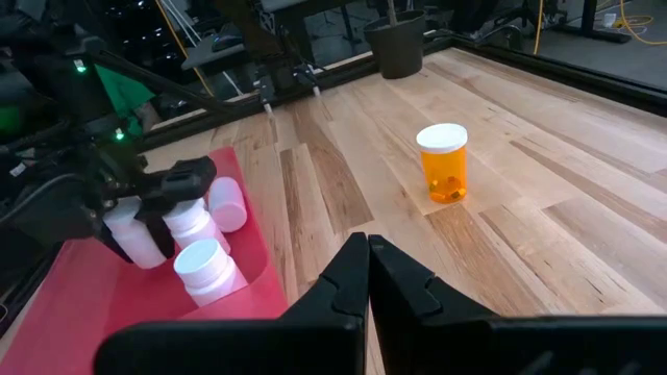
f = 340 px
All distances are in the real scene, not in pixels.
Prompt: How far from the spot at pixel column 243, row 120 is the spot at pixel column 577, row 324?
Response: 28.5 inches.

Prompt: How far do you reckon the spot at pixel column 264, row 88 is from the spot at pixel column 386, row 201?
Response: 19.0 inches.

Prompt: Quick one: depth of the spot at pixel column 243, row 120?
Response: 27.8 inches.

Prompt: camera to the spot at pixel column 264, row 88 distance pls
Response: 28.5 inches.

